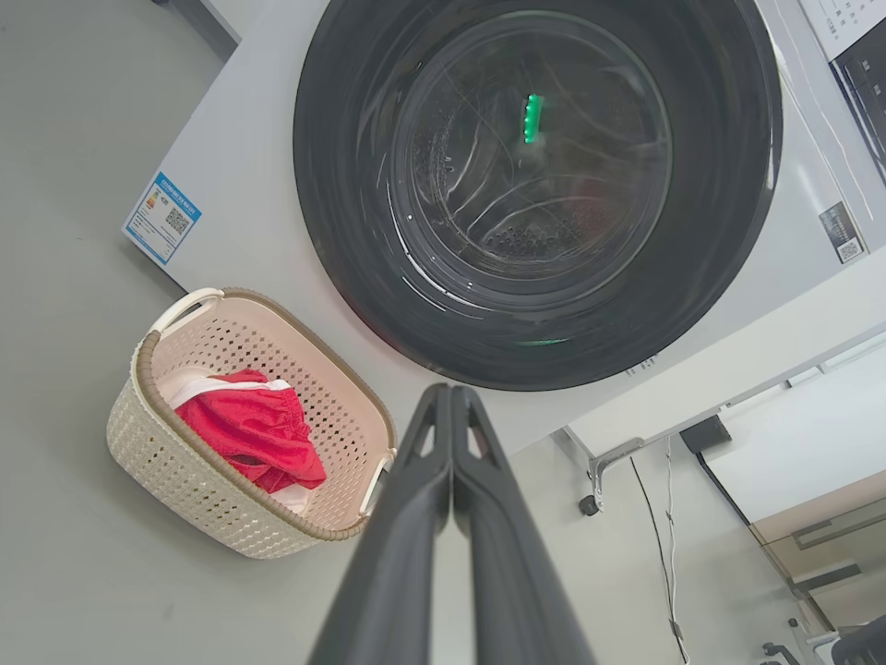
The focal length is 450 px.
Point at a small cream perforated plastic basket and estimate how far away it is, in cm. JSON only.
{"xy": [237, 333], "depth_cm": 52.6}
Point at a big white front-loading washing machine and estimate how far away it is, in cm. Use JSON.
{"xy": [528, 187], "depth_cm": 48.2}
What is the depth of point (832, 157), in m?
0.42
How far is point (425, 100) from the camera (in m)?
0.44
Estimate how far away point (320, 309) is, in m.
0.57
